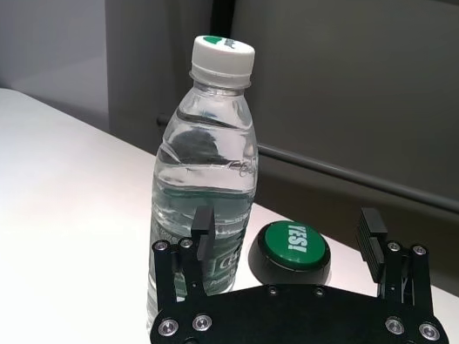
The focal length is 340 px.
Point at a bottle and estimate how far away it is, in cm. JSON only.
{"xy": [206, 161], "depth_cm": 16.6}
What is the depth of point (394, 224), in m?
0.88
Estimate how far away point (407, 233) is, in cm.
88.3
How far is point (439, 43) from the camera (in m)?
0.67
